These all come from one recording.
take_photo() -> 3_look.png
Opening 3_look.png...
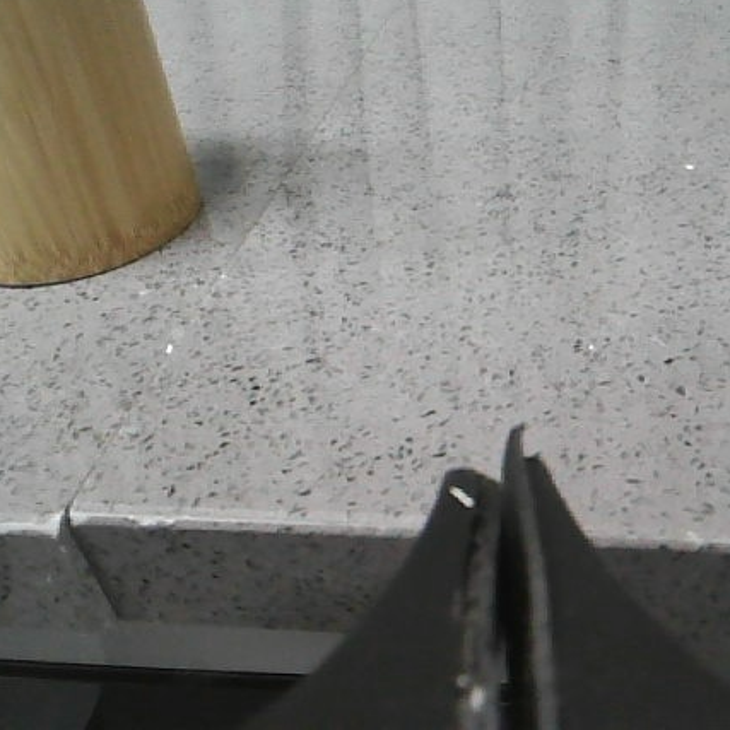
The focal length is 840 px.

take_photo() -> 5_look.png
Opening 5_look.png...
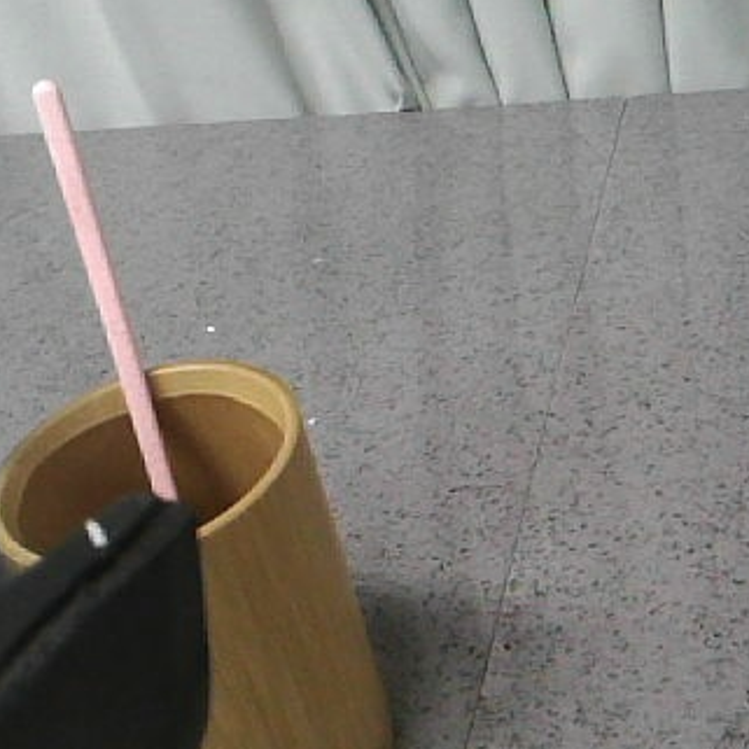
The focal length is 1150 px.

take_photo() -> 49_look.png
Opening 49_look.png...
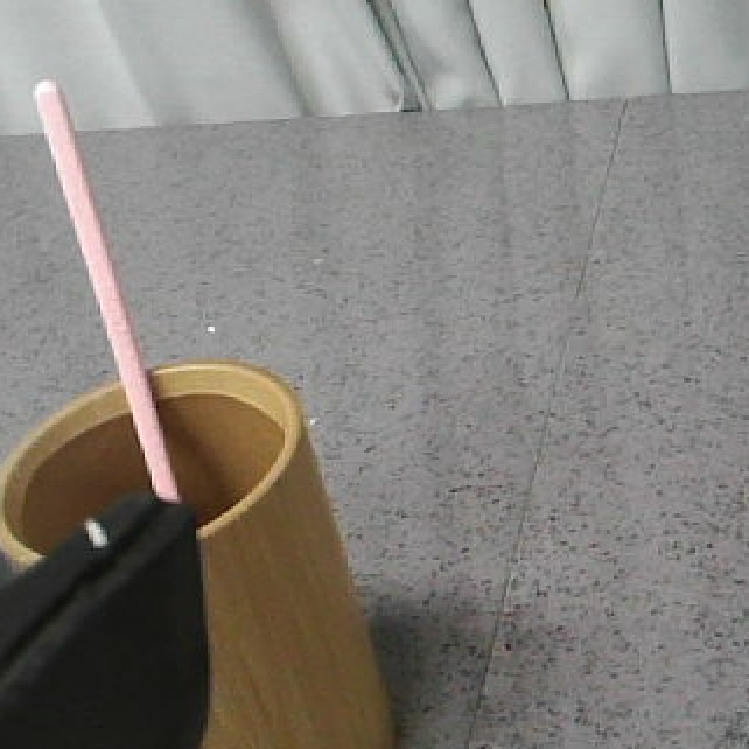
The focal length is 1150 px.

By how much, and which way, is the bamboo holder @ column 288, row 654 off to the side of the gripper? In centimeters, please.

The lateral offset of the bamboo holder @ column 288, row 654 from the gripper fingertips is 7.1 centimeters left.

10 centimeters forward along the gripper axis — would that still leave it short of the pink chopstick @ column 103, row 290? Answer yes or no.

Yes.

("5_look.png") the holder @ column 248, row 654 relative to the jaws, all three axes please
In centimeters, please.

Expressed in the hand's own frame, the displacement to the holder @ column 248, row 654 is 7.9 centimeters left, 12.7 centimeters down and 14.0 centimeters forward.

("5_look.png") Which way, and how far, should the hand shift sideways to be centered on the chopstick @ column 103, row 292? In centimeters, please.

The left-right offset of the chopstick @ column 103, row 292 with respect to the end effector is 11.7 centimeters left.

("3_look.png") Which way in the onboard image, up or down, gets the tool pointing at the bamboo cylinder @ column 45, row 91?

In my own camera frame, to point at the bamboo cylinder @ column 45, row 91 I have to go up.

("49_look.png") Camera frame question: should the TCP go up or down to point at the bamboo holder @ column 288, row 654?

To aim directly at the bamboo holder @ column 288, row 654, the end effector must shift, in its own camera frame, down.

